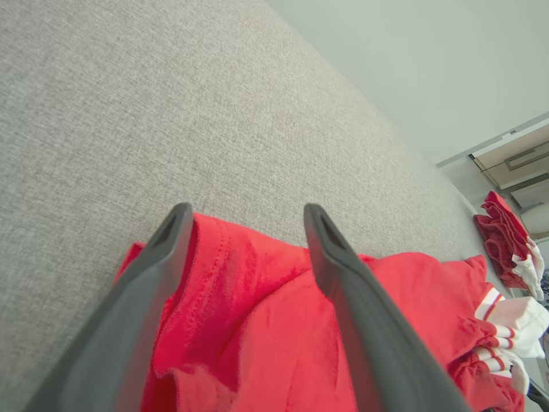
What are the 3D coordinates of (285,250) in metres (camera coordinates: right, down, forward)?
(0.006, 0.025, 0.158)

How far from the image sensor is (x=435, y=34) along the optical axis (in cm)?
60.2

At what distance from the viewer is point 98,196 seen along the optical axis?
0.112 meters

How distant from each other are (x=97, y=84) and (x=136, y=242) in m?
0.082

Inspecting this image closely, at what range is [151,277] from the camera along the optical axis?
0.231ft

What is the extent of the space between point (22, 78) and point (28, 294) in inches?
3.62

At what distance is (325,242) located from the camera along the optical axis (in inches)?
3.46

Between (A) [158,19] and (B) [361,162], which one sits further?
(B) [361,162]

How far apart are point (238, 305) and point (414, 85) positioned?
0.752 m

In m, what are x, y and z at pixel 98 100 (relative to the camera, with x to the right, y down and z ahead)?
(-0.085, -0.051, 0.123)

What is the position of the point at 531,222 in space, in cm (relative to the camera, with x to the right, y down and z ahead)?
(297.3, 18.7, 349.7)

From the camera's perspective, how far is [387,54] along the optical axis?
0.639 metres

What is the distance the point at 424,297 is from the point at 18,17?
307 mm

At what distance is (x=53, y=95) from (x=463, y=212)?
57.6 cm

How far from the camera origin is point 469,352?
0.816 feet

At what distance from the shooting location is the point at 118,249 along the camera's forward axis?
0.113 meters

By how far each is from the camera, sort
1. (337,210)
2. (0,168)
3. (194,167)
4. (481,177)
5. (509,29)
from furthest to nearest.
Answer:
(481,177)
(509,29)
(337,210)
(194,167)
(0,168)

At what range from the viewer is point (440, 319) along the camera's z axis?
0.236 meters

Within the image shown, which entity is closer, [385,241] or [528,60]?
[385,241]

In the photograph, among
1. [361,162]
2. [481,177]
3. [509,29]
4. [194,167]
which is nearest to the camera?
[194,167]

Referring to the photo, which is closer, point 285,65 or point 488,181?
point 285,65

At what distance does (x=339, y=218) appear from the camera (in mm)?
220

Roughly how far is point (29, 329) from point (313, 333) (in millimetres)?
127
